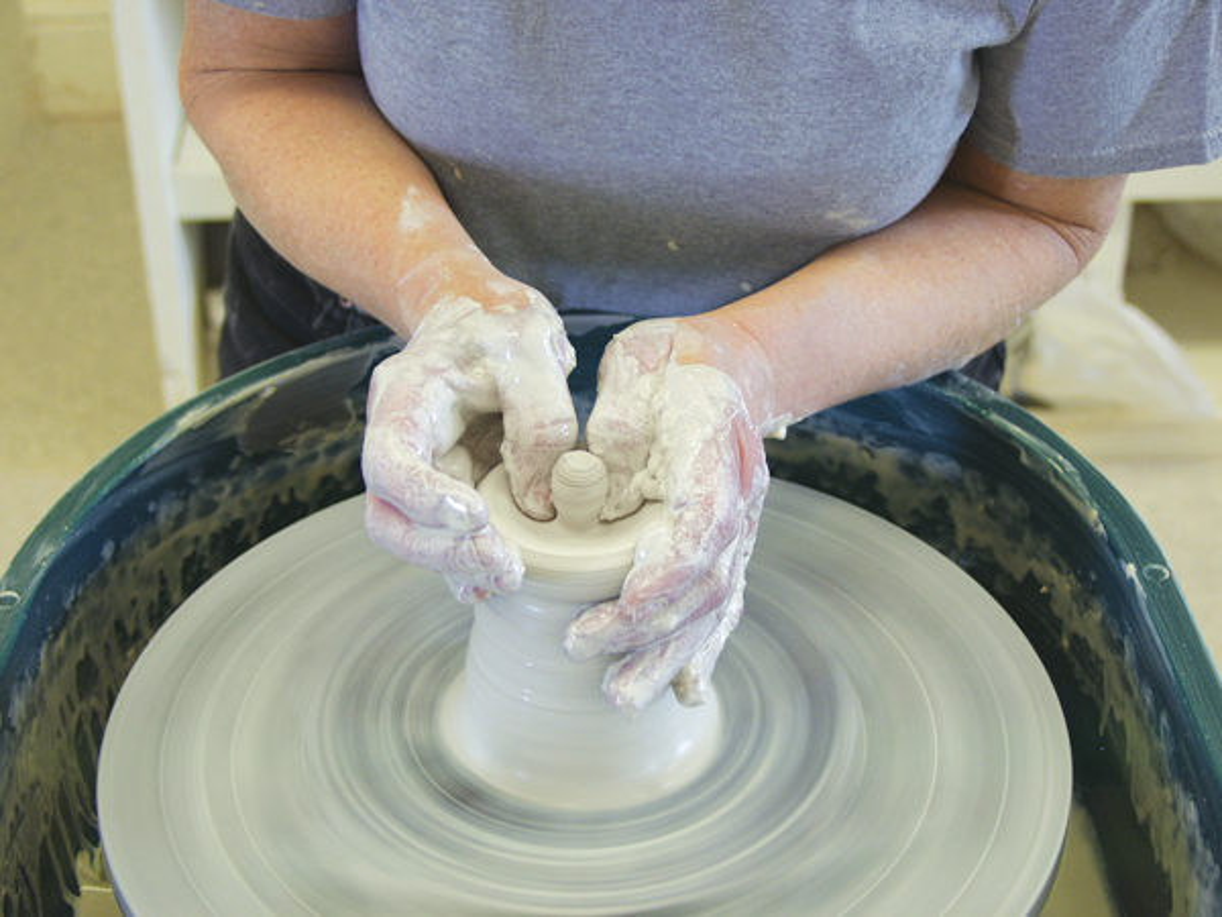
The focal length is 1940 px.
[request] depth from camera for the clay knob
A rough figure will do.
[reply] 79 cm
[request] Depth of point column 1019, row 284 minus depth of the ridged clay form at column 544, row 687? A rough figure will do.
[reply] 14 cm
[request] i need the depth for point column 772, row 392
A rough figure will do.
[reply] 89 cm
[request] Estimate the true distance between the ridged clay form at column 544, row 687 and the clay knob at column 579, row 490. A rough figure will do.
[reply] 10 cm
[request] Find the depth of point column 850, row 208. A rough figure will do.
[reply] 94 cm
